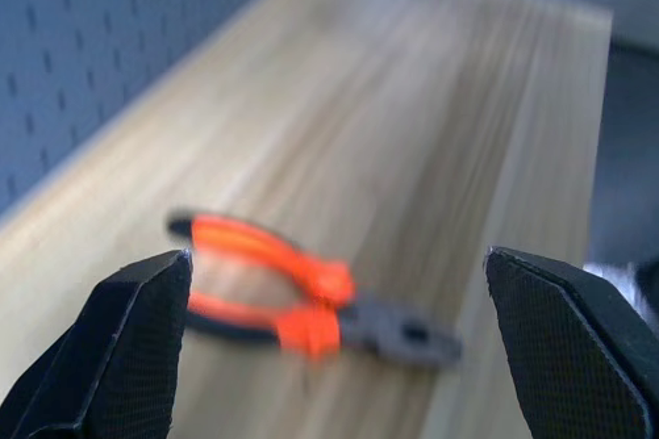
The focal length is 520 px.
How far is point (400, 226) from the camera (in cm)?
29.0
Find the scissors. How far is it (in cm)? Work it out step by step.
Location: (337, 317)
Opposite edges: (298, 351), (321, 260)
Apparent size = √((321 - 298)² + (351 - 260)²) = 94 px
Actual size ≈ 4.6 cm
Distance = focal length × actual size / apparent size = 520 × 4.6 / 94 = 25.4 cm
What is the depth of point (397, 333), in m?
0.23
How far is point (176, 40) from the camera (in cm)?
40.1
